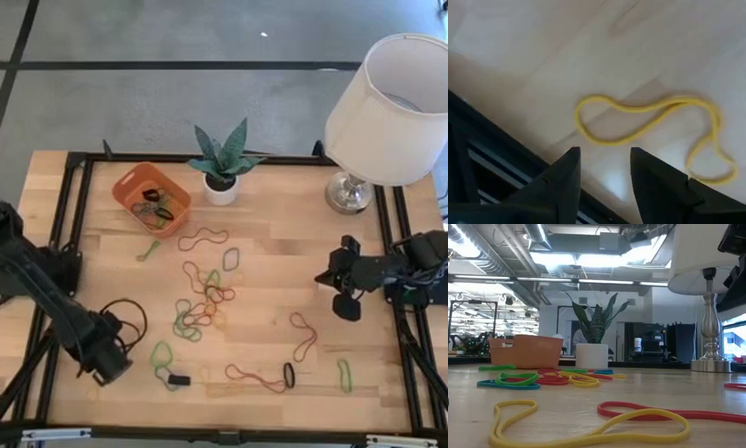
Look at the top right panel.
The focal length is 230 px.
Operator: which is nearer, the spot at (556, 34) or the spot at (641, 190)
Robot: The spot at (641, 190).
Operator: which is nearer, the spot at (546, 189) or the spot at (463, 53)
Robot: The spot at (546, 189).
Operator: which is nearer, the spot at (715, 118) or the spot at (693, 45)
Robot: The spot at (693, 45).
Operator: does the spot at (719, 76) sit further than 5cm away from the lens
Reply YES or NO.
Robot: YES.
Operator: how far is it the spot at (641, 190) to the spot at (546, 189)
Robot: Roughly 4.2cm.
